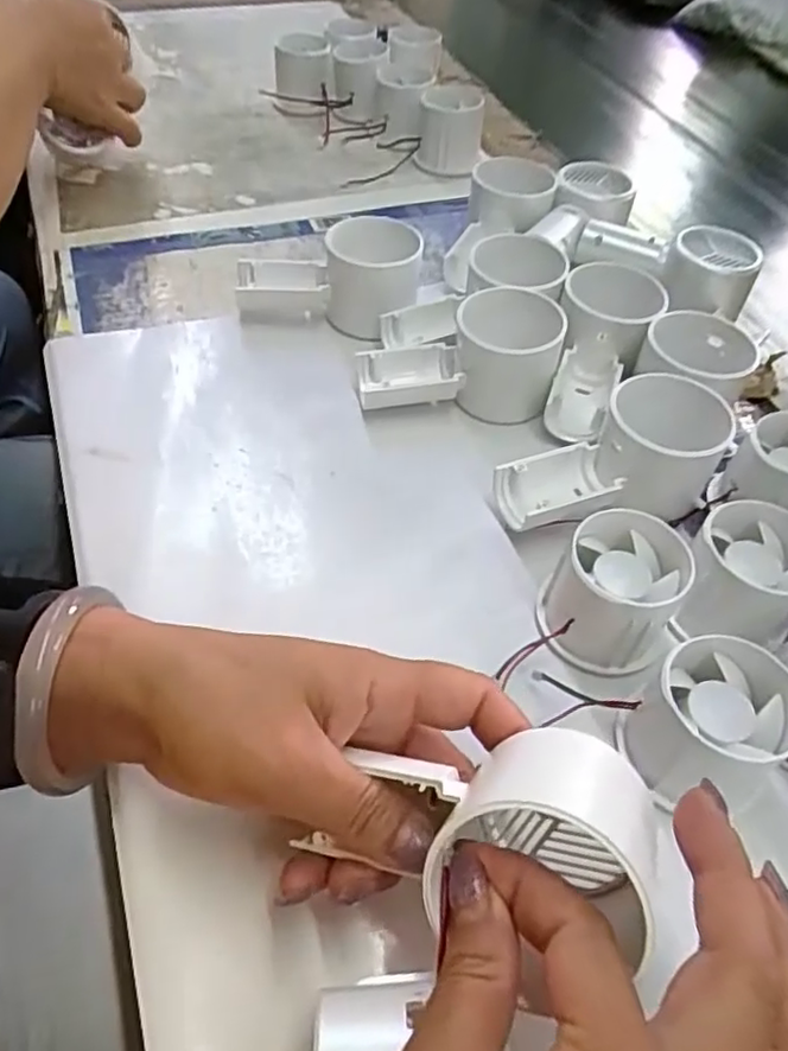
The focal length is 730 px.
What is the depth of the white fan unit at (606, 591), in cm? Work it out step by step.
Edges: (654, 517), (577, 667)
Actual span ≈ 7.4 cm
Apparent span = √((654 − 577)² + (667 − 517)²) = 169 px
Depth = focal length × actual span / apparent span = 730 × 7.4 / 169 = 32.0 cm
